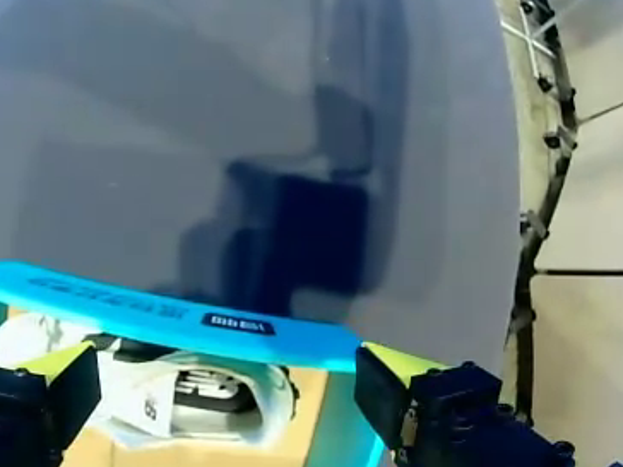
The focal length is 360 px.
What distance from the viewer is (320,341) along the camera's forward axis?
27.4 centimetres

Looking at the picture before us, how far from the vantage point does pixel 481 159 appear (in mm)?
419

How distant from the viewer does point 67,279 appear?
0.286 m

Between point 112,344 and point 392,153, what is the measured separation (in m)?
0.338

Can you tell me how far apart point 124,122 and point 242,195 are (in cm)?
15.1

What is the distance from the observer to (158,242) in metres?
0.332

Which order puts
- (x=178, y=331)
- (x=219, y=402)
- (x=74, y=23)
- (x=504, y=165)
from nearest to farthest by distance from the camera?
(x=178, y=331)
(x=219, y=402)
(x=74, y=23)
(x=504, y=165)

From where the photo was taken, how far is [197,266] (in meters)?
0.339

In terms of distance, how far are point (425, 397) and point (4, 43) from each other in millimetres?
556

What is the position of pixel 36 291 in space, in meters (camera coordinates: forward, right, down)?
(0.207, -0.198, 0.047)

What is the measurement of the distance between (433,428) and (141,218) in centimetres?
32.9

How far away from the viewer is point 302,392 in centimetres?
35.1

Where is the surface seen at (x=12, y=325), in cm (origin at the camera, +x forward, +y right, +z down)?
(23.7, -26.2, 9.1)

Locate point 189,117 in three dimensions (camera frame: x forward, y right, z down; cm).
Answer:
(34.6, -12.4, -12.1)

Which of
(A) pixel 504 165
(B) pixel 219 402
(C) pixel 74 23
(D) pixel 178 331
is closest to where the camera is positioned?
(D) pixel 178 331

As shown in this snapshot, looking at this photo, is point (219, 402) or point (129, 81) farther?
point (129, 81)

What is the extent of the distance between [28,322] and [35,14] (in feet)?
1.314

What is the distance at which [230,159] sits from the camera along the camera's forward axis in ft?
1.155

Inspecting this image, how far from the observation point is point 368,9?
401mm

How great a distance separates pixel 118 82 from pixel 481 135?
0.443m

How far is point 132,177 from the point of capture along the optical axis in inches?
12.99

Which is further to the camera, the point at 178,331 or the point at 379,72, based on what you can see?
the point at 379,72

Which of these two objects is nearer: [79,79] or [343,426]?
[343,426]
